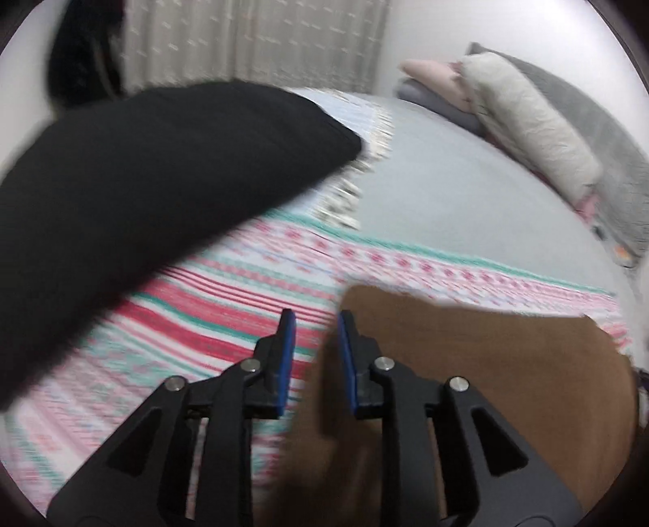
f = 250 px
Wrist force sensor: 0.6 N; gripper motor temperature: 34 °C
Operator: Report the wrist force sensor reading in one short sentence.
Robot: The wrist force sensor reads 0.6 N.
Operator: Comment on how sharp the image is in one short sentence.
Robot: The image is somewhat soft and blurry, especially in the background.
Operator: Quick one: depth of the black folded garment at (154, 170)? Answer in a sentence.
Robot: The range from the camera to the black folded garment at (154, 170) is 0.159m.
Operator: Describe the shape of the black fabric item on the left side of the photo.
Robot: It is a long, flattened shape with a rounded end.
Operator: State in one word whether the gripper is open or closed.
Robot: Open
